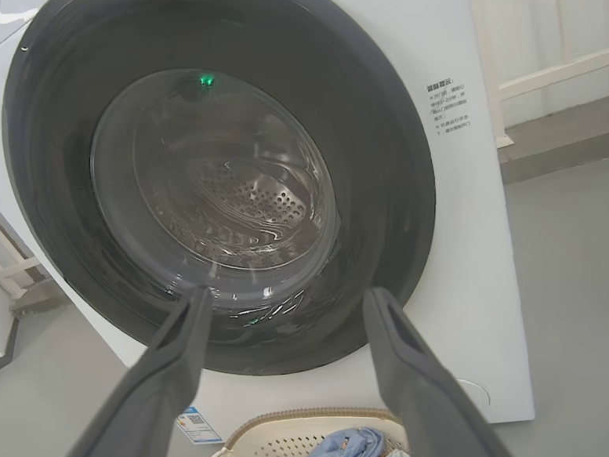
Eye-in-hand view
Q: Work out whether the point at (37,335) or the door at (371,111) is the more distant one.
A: The point at (37,335).
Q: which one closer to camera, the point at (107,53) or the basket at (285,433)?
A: The point at (107,53).
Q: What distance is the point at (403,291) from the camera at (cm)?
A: 39.2cm.
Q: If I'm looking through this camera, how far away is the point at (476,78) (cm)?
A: 32.3cm.
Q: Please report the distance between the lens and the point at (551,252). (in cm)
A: 80.6cm.
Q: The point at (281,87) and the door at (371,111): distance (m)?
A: 0.080m.
